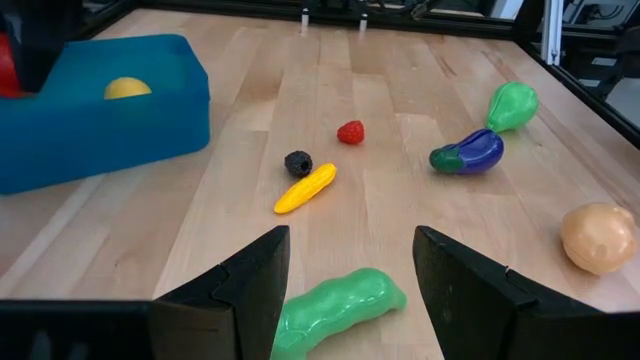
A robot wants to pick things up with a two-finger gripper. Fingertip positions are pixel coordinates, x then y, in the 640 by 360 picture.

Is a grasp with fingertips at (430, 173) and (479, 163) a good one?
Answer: No

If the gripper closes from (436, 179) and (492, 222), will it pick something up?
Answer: No

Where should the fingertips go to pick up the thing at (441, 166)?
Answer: [[430, 144], [510, 186]]

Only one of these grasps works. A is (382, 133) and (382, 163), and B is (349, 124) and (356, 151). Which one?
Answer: B

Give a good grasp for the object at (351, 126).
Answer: [[328, 136], [372, 139]]

